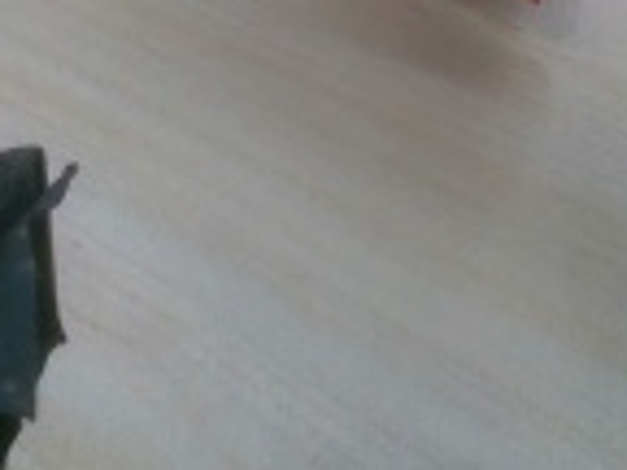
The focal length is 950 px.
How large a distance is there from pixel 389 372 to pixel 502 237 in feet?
0.106

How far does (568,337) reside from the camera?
15.6cm

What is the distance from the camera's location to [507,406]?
0.150m

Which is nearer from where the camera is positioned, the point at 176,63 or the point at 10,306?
the point at 10,306

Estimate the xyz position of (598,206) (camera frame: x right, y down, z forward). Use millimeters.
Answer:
(50, -5, 169)

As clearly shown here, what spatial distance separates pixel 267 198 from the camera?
169 millimetres

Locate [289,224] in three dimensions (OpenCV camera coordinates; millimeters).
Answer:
(-4, -2, 167)

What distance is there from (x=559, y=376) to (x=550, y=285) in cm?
1.6

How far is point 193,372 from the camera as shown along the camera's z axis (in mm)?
153

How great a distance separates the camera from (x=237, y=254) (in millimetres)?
164

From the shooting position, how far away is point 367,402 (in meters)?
0.151

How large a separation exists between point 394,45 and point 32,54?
0.073m

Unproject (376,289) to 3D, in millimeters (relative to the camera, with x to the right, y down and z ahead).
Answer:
(10, 9, 160)

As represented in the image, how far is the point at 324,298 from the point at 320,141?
0.107 ft

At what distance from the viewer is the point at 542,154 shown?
17.5 centimetres

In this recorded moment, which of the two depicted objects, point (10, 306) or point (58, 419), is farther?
point (58, 419)

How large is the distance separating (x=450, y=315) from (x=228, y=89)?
0.203 feet

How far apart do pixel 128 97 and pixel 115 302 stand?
44mm

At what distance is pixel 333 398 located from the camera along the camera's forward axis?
151 millimetres

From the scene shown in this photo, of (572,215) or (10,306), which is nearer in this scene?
(10,306)

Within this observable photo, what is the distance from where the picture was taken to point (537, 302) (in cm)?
15.9
